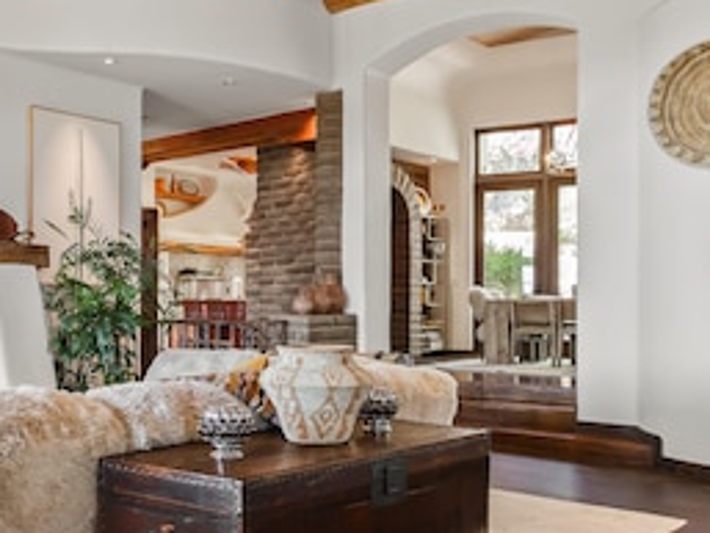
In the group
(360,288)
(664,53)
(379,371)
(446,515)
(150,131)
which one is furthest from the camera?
(150,131)

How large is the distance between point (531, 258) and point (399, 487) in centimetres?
878

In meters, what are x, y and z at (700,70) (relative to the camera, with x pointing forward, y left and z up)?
(5.66, -1.93, 1.13)

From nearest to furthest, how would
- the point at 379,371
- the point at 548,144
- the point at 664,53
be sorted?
the point at 379,371, the point at 664,53, the point at 548,144

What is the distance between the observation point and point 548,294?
1110 cm

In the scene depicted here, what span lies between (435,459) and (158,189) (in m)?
9.56

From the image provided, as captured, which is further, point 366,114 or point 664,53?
point 366,114

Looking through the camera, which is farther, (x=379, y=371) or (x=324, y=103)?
(x=324, y=103)

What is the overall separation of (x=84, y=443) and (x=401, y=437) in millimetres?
1050

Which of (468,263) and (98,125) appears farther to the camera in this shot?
(468,263)

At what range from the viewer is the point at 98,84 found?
6.88m

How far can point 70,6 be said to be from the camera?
610 cm

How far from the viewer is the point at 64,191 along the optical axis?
21.7 feet

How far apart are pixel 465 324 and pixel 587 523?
23.1 feet

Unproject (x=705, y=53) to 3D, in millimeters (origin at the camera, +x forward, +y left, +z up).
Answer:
(5649, -1955, 1220)

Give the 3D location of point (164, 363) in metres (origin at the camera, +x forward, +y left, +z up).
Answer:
(5.43, 1.22, -0.62)

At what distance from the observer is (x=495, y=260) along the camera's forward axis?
11.4 m

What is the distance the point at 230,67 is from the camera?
674 cm

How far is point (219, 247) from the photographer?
41.7ft

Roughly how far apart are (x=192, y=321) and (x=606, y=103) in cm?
390

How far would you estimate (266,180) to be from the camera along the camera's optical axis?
8815 millimetres

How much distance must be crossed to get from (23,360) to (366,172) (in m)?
3.28

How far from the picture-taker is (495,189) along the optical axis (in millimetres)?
11308
